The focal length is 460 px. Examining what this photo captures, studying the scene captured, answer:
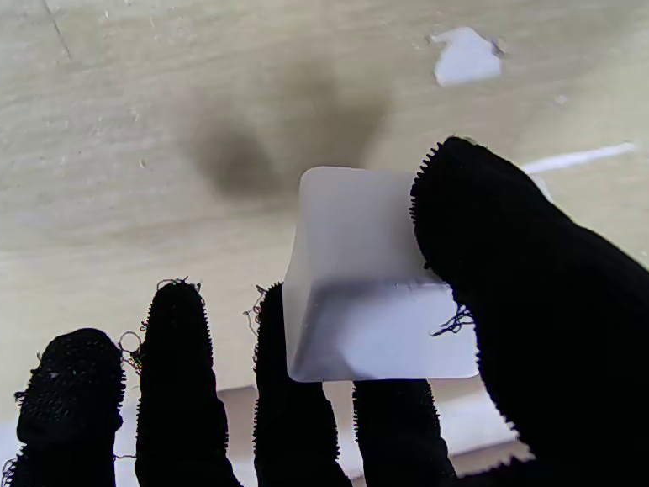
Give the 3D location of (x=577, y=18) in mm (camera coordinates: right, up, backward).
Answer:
(69, 62, -131)

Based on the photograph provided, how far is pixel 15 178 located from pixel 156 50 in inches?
3.09

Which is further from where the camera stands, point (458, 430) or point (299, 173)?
point (458, 430)

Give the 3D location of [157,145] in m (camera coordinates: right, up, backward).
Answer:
(-0.056, 0.033, -0.152)

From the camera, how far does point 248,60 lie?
0.419ft

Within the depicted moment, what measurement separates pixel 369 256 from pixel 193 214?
4.38 inches

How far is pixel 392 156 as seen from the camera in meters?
0.176

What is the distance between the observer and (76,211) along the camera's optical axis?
0.585ft

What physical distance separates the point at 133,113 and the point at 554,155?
15.9cm

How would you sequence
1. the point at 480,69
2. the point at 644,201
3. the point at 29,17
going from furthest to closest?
the point at 644,201
the point at 480,69
the point at 29,17

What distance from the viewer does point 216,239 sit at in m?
0.213

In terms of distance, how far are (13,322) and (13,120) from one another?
0.611 ft

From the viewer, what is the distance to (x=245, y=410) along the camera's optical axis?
557 millimetres

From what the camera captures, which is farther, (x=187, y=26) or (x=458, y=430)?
(x=458, y=430)

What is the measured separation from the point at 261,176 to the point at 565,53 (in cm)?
10.6

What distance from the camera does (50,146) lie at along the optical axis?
14.5cm

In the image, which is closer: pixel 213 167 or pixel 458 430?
pixel 213 167

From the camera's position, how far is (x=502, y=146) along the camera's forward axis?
0.590 ft

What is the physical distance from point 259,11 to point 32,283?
19.2 cm

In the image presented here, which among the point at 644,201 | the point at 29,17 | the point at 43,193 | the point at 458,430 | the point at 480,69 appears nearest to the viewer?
the point at 29,17

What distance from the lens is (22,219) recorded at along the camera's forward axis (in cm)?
17.8

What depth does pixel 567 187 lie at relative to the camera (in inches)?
8.45

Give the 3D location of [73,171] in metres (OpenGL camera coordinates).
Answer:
(-0.088, 0.025, -0.158)
